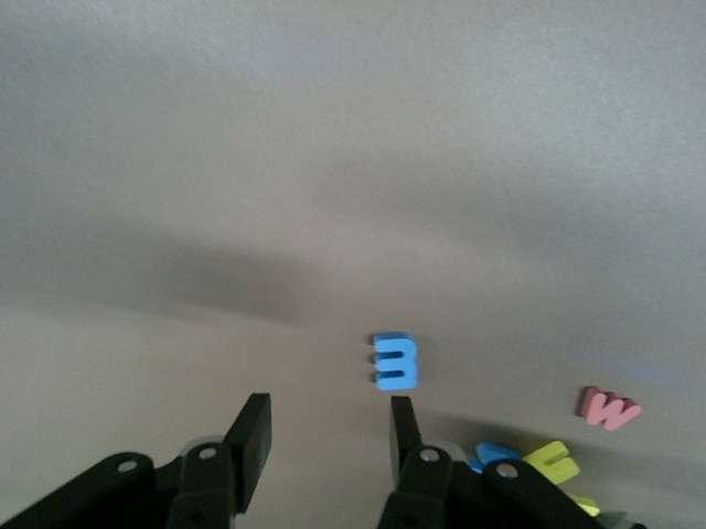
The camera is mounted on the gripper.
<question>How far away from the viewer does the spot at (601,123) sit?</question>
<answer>about 21.2 centimeters</answer>
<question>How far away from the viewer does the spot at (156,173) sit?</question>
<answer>about 21.5 centimeters</answer>
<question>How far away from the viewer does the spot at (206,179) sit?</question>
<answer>about 21.7 centimeters</answer>
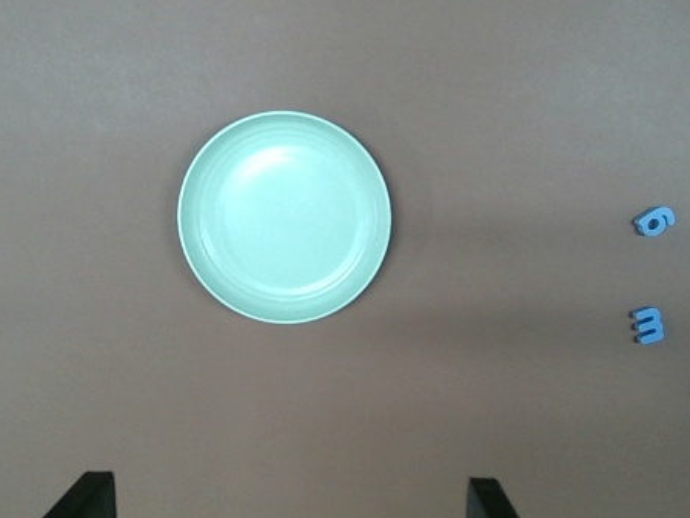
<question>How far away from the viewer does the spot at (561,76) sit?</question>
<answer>about 56.9 centimeters</answer>
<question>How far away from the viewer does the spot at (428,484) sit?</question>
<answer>about 64.5 centimeters</answer>
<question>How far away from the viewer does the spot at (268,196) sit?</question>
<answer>about 57.6 centimeters</answer>
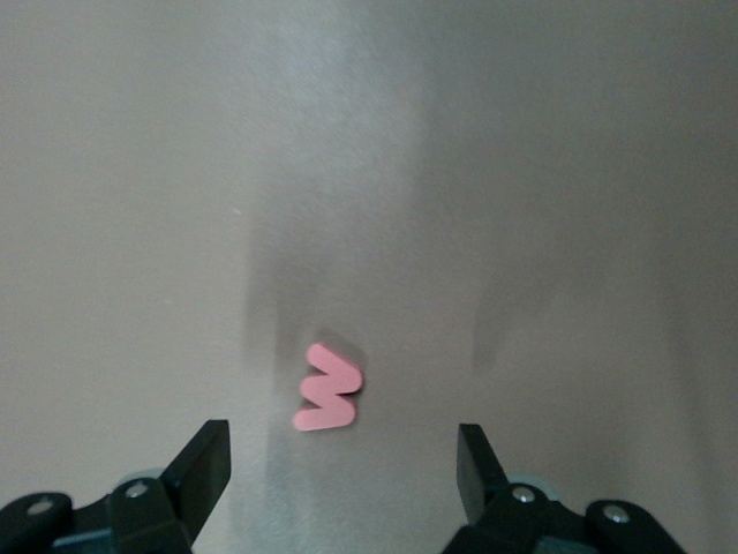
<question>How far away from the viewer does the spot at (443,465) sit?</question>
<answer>about 18.4 centimeters</answer>
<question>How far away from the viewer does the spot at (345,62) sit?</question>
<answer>about 18.5 centimeters</answer>
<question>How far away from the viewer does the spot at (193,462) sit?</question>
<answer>about 12.7 centimeters</answer>
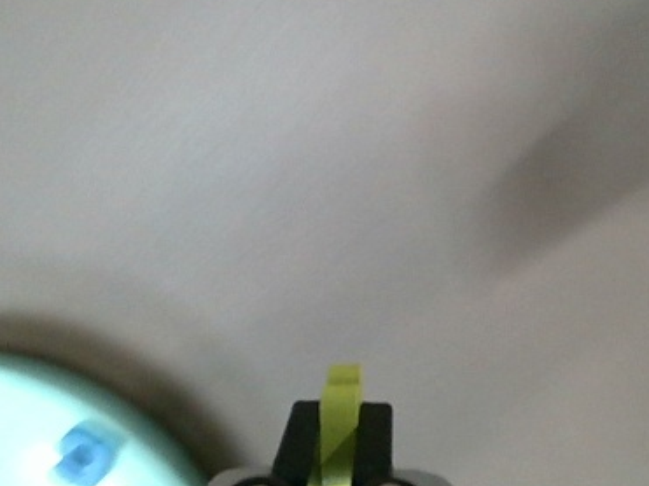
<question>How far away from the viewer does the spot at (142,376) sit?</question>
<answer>about 29.5 centimeters</answer>
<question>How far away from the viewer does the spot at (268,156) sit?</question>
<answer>about 23.2 centimeters</answer>
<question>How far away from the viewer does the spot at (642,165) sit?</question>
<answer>about 19.7 centimeters</answer>
